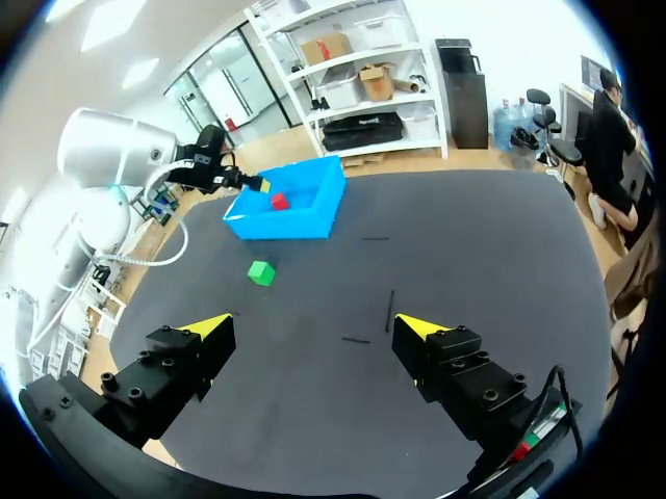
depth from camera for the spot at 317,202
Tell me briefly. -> About 13.7 inches from the camera.
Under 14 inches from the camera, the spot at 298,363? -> yes
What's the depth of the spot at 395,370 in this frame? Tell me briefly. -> Roughly 8.2 inches from the viewpoint.
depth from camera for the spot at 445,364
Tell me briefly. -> I'd say 2.4 inches.
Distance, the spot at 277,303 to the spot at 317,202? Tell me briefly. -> Roughly 6.8 inches.
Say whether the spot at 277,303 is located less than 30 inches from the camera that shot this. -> yes
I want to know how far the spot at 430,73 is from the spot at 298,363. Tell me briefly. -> It's about 71.4 inches.
